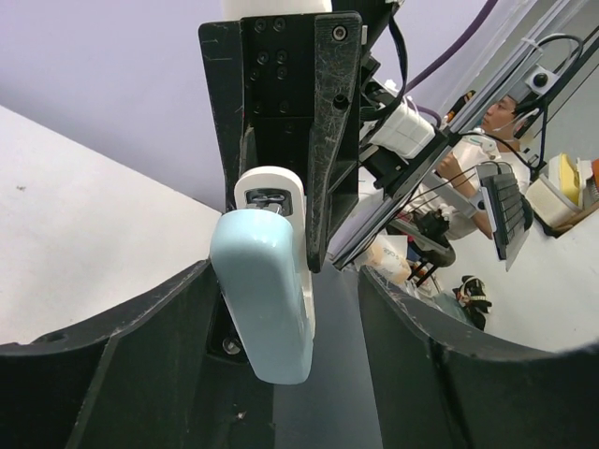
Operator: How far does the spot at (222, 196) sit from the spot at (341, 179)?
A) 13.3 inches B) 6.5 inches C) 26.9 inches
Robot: C)
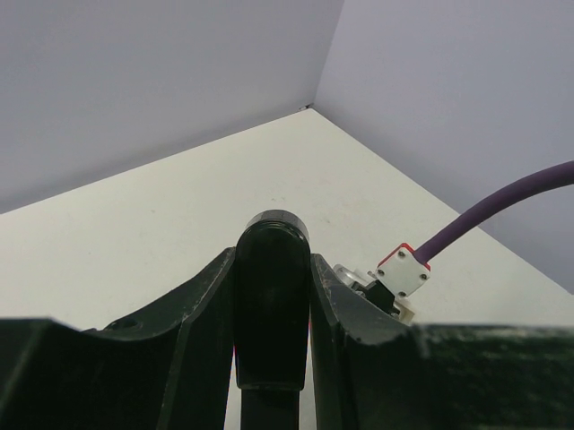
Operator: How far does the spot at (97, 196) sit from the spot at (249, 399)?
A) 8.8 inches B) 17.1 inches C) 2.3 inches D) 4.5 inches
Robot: B)
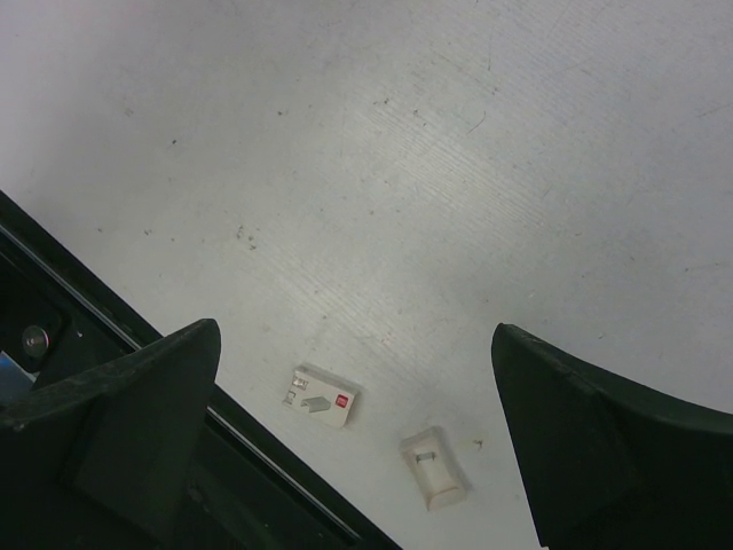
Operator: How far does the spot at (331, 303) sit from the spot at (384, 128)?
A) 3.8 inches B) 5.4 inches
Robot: B)
